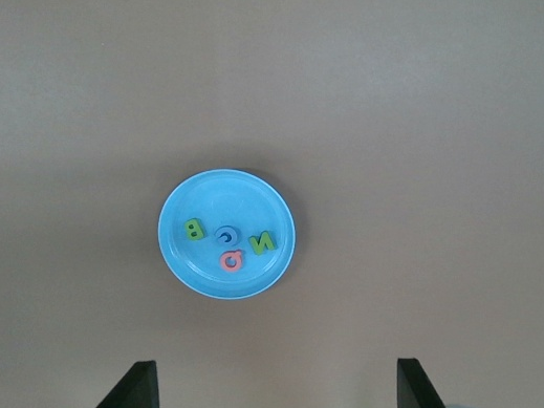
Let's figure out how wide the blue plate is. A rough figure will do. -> 197 millimeters
